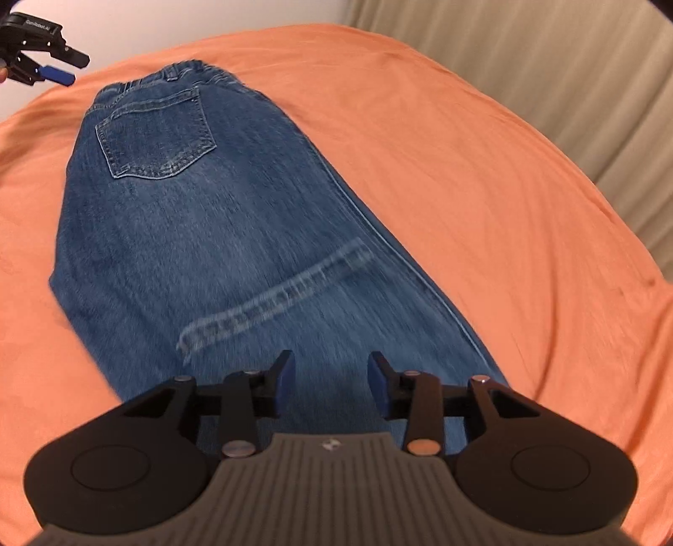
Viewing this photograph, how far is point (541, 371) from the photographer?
0.268 meters

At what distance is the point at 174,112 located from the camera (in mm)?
300

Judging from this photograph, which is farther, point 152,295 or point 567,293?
point 567,293

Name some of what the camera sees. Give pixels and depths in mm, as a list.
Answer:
- orange bedsheet [483,189]: 375 mm

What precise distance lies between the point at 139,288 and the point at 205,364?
0.078 m

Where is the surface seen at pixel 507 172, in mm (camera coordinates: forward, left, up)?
(415, -263, 176)

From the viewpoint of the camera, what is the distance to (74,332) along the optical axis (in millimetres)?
169

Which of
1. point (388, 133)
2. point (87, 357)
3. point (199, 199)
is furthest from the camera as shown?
point (388, 133)

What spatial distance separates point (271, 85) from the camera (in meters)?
0.385

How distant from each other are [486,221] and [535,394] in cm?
20.8

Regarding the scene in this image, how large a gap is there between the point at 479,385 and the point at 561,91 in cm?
124.0

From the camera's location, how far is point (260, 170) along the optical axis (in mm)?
290

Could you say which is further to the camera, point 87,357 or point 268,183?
point 268,183

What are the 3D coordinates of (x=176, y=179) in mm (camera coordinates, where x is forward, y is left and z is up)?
(259, 158, 101)

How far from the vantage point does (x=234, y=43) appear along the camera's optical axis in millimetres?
449

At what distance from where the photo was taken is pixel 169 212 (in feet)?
0.778

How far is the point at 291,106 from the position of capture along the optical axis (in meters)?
0.364

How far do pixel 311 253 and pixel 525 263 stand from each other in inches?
10.27
